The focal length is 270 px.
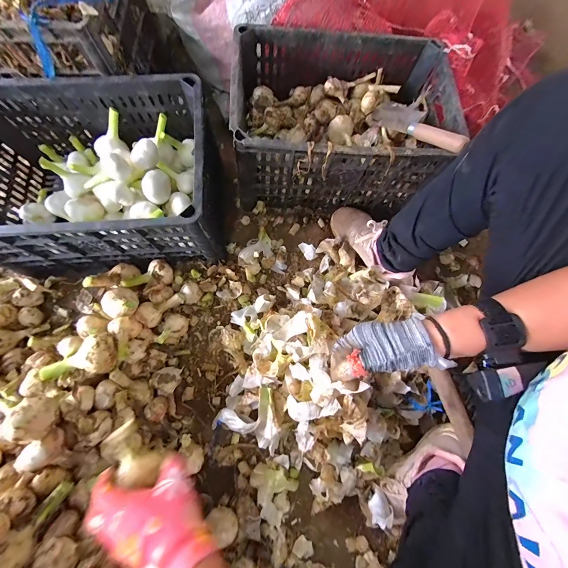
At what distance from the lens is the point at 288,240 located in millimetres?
659

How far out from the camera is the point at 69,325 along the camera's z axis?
589 mm

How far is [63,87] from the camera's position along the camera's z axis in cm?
46.7

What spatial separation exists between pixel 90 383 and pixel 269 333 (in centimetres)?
33.5

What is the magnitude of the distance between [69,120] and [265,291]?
511mm

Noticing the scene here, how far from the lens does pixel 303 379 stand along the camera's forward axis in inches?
19.69

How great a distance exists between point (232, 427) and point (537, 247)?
1.773ft

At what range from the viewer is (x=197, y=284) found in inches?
22.96

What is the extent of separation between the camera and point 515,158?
0.278 m

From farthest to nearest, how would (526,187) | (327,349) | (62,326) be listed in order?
(62,326) → (327,349) → (526,187)

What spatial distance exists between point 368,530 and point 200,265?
0.638 metres

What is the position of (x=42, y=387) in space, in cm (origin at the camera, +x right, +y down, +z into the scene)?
(-41.1, 17.6, 46.5)

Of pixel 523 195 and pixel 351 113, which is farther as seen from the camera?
pixel 351 113

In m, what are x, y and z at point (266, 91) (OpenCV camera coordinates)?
(-0.037, -0.422, 0.588)

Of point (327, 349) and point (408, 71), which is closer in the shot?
point (327, 349)

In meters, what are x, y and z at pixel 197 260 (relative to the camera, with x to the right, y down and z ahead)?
(-0.193, -0.053, 0.606)

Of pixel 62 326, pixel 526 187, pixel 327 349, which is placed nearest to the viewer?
pixel 526 187

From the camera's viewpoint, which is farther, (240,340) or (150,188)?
(240,340)

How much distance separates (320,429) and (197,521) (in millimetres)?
249

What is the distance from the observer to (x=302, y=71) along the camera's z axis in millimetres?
596

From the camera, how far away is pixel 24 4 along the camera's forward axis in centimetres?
47.1

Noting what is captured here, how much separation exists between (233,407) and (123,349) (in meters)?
0.239

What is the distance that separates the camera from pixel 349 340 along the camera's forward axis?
0.329 metres
